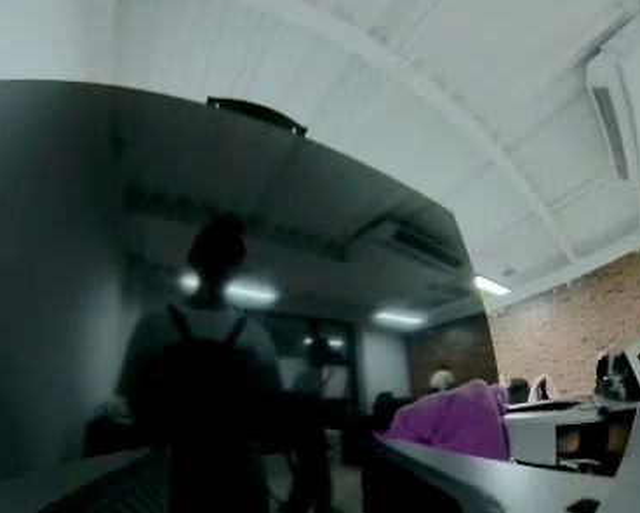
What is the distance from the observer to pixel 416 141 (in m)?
2.003

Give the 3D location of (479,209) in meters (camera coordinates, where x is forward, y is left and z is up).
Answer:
(2.718, -1.684, 0.545)

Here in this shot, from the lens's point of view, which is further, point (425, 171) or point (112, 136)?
point (425, 171)

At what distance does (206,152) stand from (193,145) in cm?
2.3

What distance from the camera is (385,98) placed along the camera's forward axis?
168.1 cm

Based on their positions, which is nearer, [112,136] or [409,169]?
[112,136]

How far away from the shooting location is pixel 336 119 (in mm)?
1790

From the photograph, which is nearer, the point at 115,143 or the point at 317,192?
the point at 115,143

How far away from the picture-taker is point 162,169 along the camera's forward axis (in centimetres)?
33.2

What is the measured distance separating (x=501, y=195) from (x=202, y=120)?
9.719 ft

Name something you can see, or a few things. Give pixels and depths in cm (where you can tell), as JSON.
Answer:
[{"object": "TV screen", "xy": [173, 308]}, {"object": "purple cloth", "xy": [449, 416], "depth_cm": 17.1}]

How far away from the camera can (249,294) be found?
1.032 feet

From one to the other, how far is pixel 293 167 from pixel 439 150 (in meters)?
2.010

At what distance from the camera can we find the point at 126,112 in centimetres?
34.4

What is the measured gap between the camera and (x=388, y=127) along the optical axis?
6.185 feet

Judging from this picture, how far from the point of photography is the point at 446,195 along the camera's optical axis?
2.545 m

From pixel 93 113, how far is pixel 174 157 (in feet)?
0.541

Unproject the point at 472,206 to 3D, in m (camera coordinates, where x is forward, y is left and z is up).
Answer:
(2.670, -1.572, 0.563)
